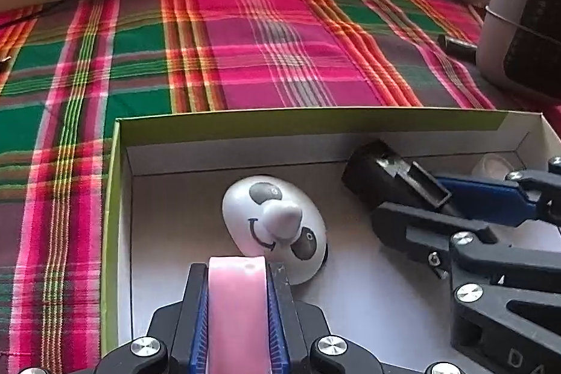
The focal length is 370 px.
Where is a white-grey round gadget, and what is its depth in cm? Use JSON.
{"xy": [270, 217], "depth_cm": 12.6}
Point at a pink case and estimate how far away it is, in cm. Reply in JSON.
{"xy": [240, 367], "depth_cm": 9.9}
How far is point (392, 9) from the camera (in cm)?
32.0
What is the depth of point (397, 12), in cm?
31.7
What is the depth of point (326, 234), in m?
0.154
